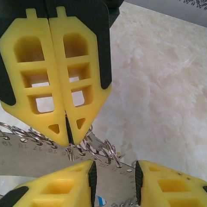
(1) please estimate depth for the numbered metal strip at (21, 160)
I need it in inches. Number only.
Solution: 4.9
(2) Say whether the numbered metal strip at (21, 160) is left of the gripper. Reply YES or NO.
Solution: YES
